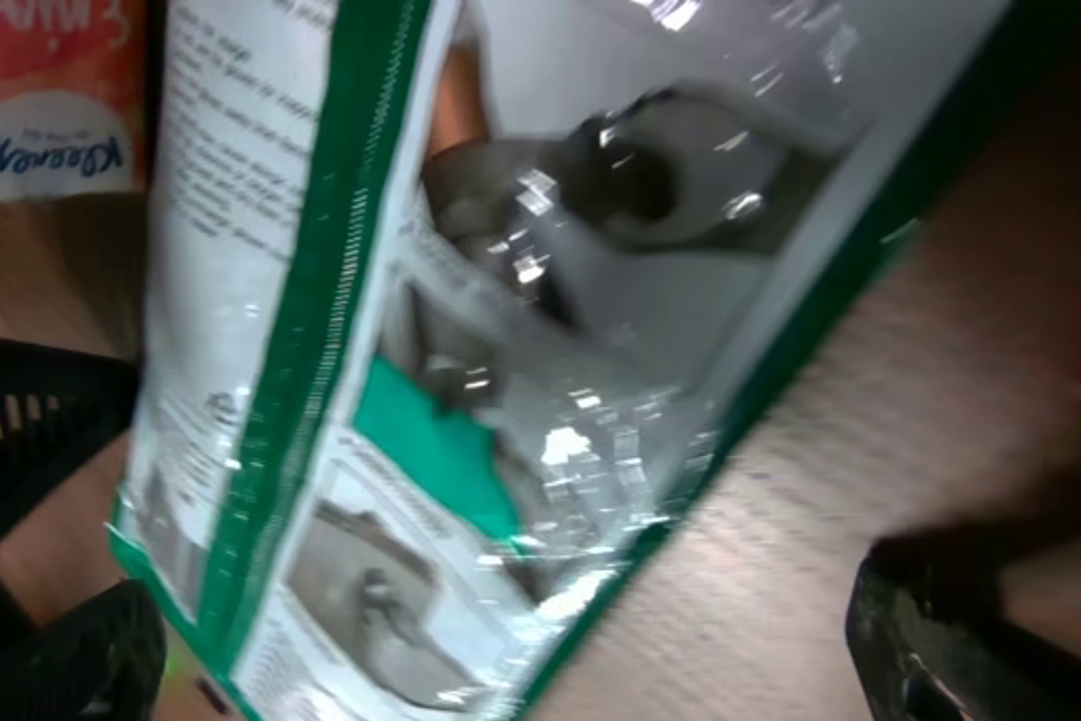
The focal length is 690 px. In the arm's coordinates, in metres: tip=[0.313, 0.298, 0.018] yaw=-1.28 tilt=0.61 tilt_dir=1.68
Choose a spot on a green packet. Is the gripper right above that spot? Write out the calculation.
Green packet: at (535, 213)
Going straight down, the gripper lands at: (571, 557)
Error right in the picture: about -0.008 m
Error up in the picture: about 0.054 m
Picture right, in the arm's axes = (cos(yaw), sin(yaw)) = (cos(-1.28), sin(-1.28)) = (0.287, -0.958)
Picture up, in the arm's axes = (-sin(yaw), cos(yaw)) = (0.958, 0.287)
Move = error right * picture right + error up * picture up = -0.008 * (0.287, -0.958) + 0.054 * (0.958, 0.287) = (0.049, 0.023) m
New position = tip + move = (0.313, 0.298) + (0.049, 0.023) = (0.362, 0.321) m
Distance to move = sqrt(0.049^2 + 0.023^2) = 0.054 m
Lined up (within 0.02 m)? 0.054 >= 0.02, so no
